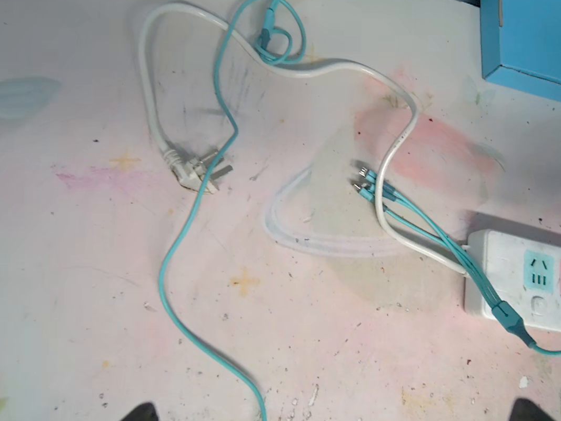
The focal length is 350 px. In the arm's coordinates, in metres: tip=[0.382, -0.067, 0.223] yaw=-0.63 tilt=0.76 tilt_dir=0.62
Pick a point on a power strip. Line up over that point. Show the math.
Power strip: at (539, 276)
Where the gripper would land: (260, 336)
Offset right in the image: about 0.256 m
Offset up in the image: about 0.047 m
Image right, in the arm's axes = (cos(yaw), sin(yaw)) = (cos(-0.63), sin(-0.63)) = (0.808, -0.589)
Image up, in the arm's axes = (-sin(yaw), cos(yaw)) = (0.589, 0.808)
Move = offset right * image right + offset up * image up = 0.256 * (0.808, -0.589) + 0.047 * (0.589, 0.808) = (0.235, -0.113) m
New position = tip + move = (0.382, -0.067) + (0.235, -0.113) = (0.617, -0.180) m
Length of the move = sqrt(0.235^2 + (-0.113)^2) = 0.261 m
Lined up before the move (within 0.02 m)? 0.261 >= 0.02, so no
